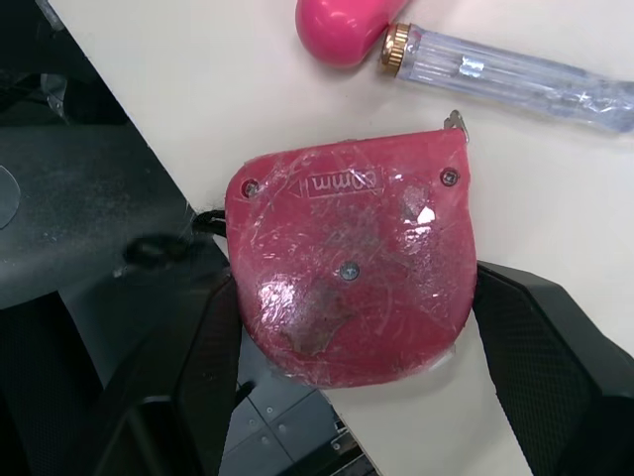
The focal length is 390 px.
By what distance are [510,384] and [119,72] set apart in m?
0.128

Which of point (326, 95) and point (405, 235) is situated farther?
point (326, 95)

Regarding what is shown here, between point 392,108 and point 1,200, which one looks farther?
point 1,200

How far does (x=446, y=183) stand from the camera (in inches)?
3.38

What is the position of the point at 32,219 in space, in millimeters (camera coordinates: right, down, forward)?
(-142, -9, 190)

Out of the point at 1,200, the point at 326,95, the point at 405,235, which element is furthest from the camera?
the point at 1,200

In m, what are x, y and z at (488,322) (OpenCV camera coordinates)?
(0.040, 0.020, 0.093)

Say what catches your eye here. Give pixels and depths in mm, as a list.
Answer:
- red rounded plastic tape measure (347, 282): 87 mm

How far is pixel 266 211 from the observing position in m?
0.088

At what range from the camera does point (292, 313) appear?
8.8 centimetres

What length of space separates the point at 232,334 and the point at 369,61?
0.264 ft

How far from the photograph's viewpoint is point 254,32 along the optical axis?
0.358 ft

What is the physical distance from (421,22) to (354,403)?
0.344 feet

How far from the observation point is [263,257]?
0.088 metres

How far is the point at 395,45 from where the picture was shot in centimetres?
9.9

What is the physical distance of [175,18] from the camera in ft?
0.365

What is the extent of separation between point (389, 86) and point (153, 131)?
66 millimetres

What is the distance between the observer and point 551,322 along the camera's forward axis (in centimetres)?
6.7
